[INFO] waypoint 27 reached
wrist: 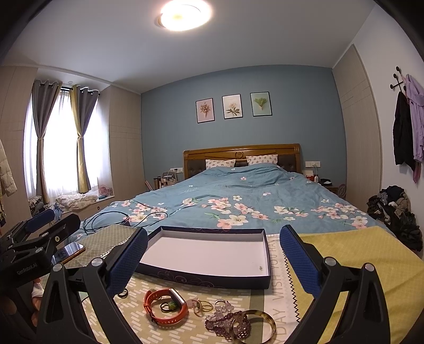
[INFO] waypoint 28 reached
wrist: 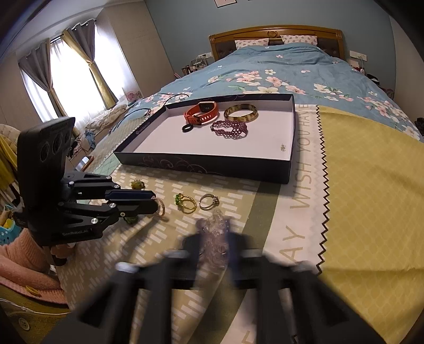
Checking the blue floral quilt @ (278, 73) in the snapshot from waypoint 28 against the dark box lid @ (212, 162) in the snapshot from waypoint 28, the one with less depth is the dark box lid.
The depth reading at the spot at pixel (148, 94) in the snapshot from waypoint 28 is 85.6 inches.
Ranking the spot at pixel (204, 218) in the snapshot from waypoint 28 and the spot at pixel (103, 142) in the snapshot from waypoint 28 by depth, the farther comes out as the spot at pixel (103, 142) in the snapshot from waypoint 28.
